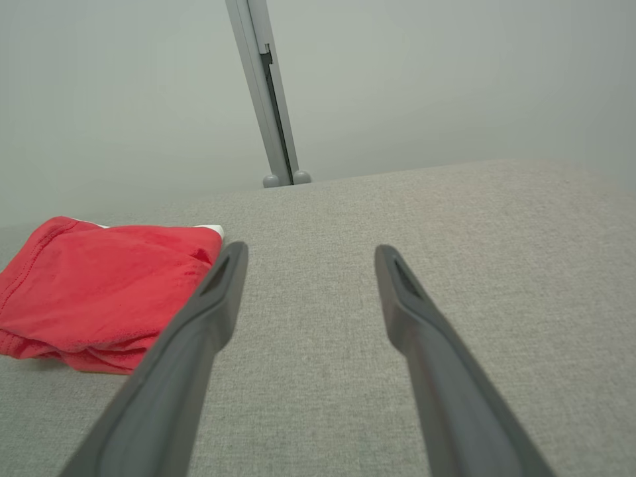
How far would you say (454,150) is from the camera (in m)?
0.688

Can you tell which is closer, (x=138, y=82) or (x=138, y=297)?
(x=138, y=297)

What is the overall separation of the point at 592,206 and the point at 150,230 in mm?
430

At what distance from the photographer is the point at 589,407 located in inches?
6.98

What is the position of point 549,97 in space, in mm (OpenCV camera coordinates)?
(449, -273, 616)

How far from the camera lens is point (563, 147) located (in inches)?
26.44

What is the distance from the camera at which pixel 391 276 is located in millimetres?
92

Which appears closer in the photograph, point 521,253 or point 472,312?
point 472,312

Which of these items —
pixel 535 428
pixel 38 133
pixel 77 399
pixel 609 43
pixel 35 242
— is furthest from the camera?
pixel 38 133

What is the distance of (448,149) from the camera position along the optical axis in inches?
27.05

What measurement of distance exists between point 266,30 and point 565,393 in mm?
650

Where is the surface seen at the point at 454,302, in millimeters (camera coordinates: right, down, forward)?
(103, 48, 245)

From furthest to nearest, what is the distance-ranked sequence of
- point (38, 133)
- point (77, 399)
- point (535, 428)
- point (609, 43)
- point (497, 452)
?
1. point (38, 133)
2. point (609, 43)
3. point (77, 399)
4. point (535, 428)
5. point (497, 452)

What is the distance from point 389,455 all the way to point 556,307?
158mm

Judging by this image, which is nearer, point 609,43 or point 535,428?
point 535,428

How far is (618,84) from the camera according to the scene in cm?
59.3

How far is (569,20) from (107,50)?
2.748 feet

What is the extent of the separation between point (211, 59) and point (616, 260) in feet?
2.178

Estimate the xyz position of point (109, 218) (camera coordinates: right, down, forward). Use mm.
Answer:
(-298, -28, 457)

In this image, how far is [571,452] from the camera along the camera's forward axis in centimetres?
16.3

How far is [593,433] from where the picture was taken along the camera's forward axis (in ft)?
0.549

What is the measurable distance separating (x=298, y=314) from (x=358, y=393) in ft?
0.248

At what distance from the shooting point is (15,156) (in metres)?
0.732
